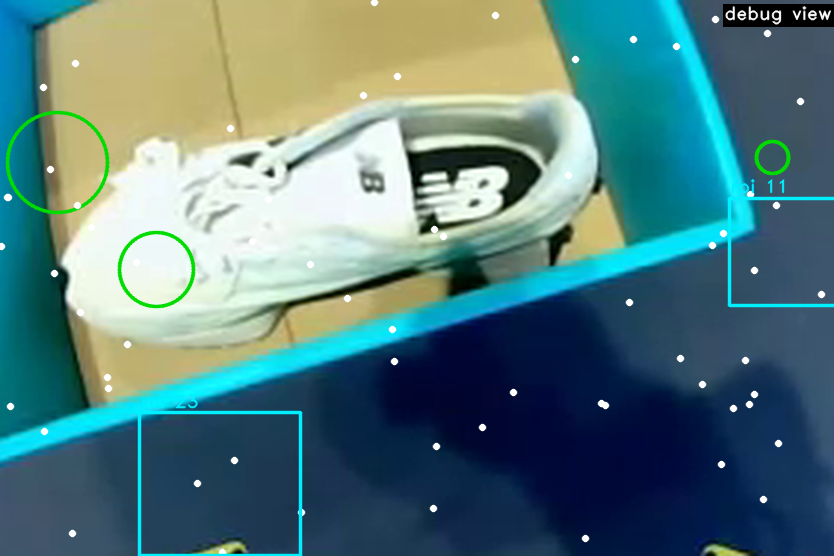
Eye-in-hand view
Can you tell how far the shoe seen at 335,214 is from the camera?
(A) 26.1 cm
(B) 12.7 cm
A
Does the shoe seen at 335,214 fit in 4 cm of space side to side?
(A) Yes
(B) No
B
